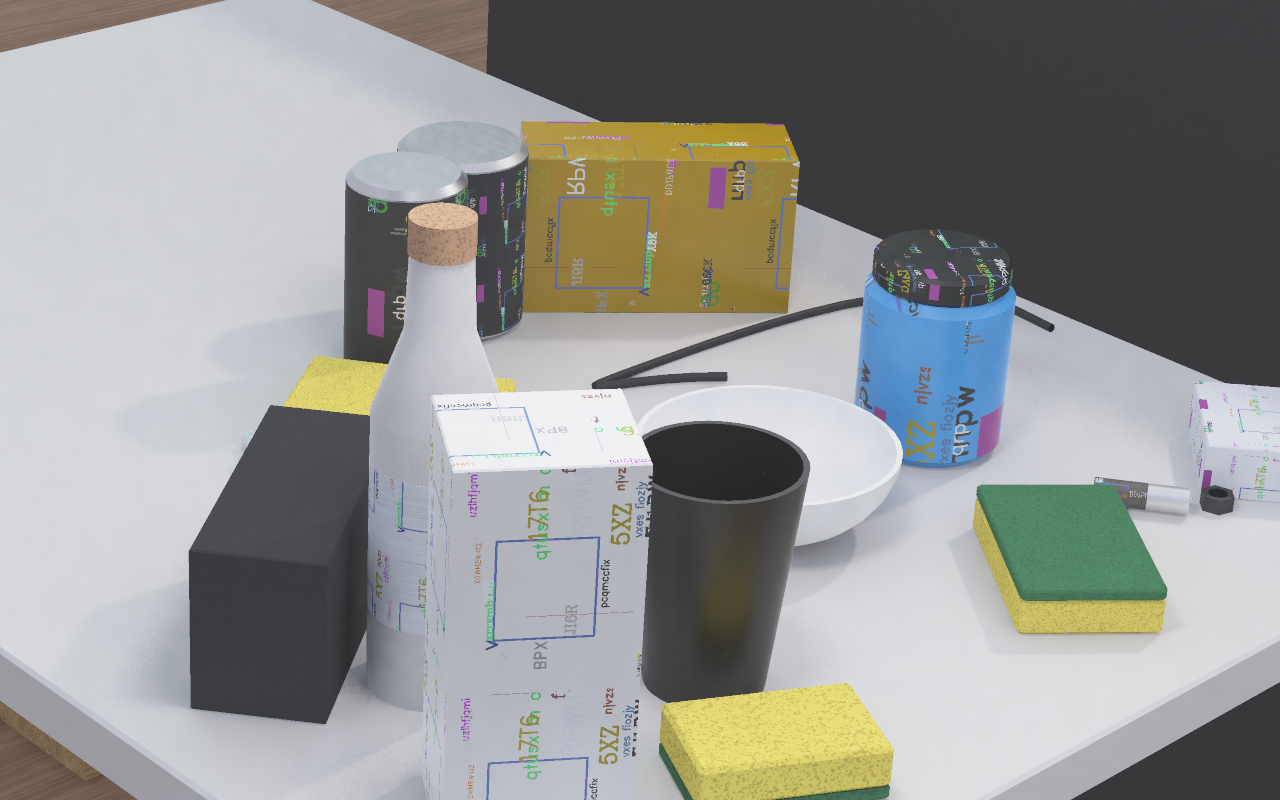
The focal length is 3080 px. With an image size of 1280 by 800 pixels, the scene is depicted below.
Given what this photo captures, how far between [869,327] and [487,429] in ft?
1.42

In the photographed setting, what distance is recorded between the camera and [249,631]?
136.8cm

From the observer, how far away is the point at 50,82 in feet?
6.90

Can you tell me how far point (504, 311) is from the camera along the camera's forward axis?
1757mm

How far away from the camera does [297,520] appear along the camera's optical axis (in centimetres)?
138.4

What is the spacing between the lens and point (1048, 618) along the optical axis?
148.6 centimetres

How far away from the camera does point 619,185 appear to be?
177.1 cm

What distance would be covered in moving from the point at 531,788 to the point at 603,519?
0.420 ft

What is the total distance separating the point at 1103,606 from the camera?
1.49 metres

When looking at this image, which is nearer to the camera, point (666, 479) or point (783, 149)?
point (666, 479)

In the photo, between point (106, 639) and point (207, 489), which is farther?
point (207, 489)

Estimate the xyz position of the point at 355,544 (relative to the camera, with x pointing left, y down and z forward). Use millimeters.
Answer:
(130, 66, 1410)

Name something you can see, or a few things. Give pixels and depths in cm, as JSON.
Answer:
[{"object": "sponge", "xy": [1068, 559], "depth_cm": 150.9}]

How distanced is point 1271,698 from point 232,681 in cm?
94.0

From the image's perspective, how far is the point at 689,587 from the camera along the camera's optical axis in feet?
4.52

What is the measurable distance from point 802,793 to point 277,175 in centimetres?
77.0

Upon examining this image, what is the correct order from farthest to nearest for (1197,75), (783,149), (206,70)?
(206,70) > (1197,75) > (783,149)

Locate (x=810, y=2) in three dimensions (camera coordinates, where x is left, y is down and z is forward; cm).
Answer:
(-12.3, -28.7, 222.6)
